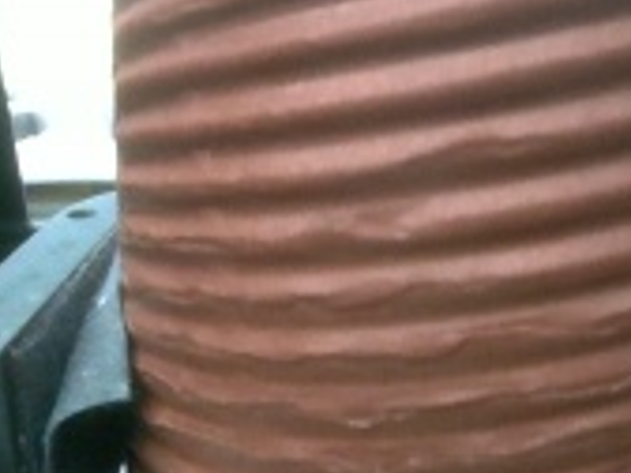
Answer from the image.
1. which one is more distant the point at column 110, row 369 or the point at column 58, row 65
the point at column 58, row 65
2. The point at column 39, row 16 farther than the point at column 80, row 268 by? (in metres)
about 1.679 metres
3. Where along the depth axis is the point at column 28, row 396, counting from the camera? (in metres)
about 0.069 metres
4. Give the 3D distance separating the point at column 58, row 65 and the point at column 39, row 16. (in metres)
about 0.131 metres
